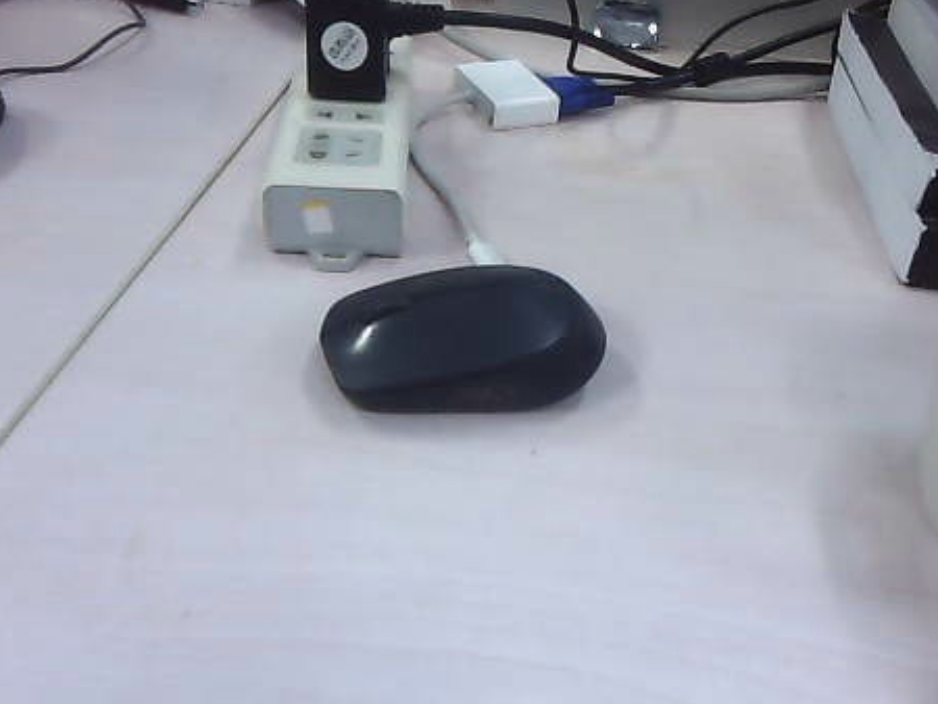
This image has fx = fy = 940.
Based on the image, is the black mouse at (x=463, y=338) less than 100 mm across? (yes/no) Answer: yes
where is the power strip at (x=334, y=196) relative to the black mouse at (x=463, y=338) in camera left/right, up/down, forward/back terms? Answer: 54 mm left, 57 mm up, 70 mm forward
